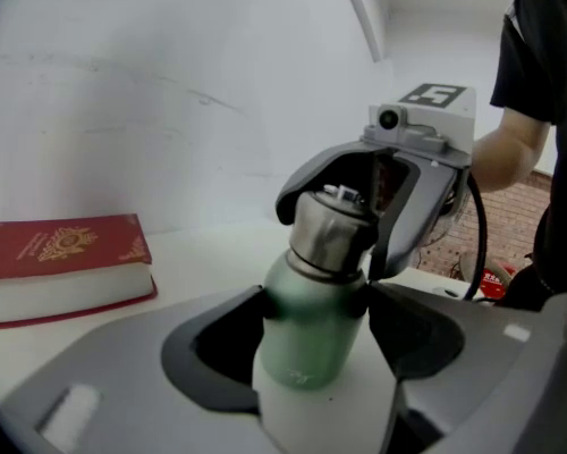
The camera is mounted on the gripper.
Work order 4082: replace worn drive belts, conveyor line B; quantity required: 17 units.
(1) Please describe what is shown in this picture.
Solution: A green bottle with a metallic lid stands between the jaws of a gripper on a white surface, with a second gripper device at its lid, a red book to the left, and a partly visible person to the right.
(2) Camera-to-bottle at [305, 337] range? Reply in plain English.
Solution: Seen from the camera, the bottle at [305, 337] lies at a depth of 10.2cm.
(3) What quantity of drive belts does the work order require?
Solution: 17 units.
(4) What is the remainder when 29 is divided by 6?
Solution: The remainder is 5.
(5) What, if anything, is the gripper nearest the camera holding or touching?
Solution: The green bottle.
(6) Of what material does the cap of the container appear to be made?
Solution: Brushed metal, possibly steel.
